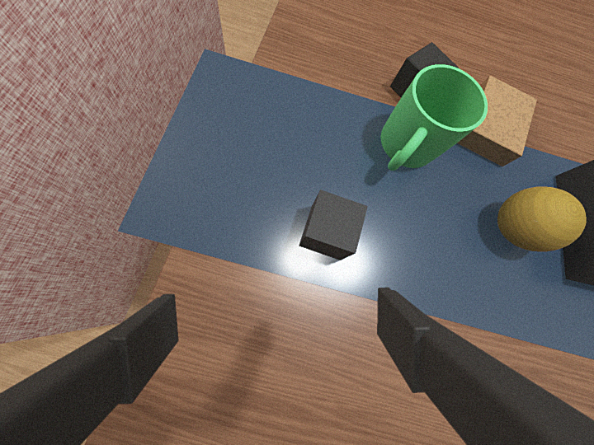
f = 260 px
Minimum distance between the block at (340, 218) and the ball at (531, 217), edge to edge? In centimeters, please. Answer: 15 cm.
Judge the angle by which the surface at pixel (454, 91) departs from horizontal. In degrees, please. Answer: 90 degrees.
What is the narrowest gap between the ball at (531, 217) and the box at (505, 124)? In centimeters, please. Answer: 4 cm.
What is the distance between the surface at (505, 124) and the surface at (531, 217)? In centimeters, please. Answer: 13 cm.
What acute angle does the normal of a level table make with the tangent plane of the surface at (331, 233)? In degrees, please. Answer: 90 degrees.
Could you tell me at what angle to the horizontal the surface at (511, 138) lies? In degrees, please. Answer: 0 degrees.
